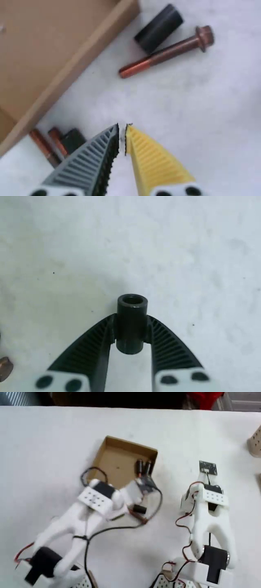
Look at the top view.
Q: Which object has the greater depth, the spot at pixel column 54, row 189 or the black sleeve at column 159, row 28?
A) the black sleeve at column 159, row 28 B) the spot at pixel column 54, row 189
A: A) the black sleeve at column 159, row 28
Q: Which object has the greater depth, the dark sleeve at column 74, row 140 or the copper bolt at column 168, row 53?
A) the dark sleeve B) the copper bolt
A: A) the dark sleeve
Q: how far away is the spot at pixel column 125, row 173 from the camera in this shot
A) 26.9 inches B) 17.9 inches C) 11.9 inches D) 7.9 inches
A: D) 7.9 inches
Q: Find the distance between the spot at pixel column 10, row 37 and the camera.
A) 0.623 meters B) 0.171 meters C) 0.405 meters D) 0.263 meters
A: B) 0.171 meters
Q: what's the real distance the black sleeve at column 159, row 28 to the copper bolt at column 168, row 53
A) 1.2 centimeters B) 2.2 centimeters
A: B) 2.2 centimeters
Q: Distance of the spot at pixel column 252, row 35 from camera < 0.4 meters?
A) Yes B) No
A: A) Yes
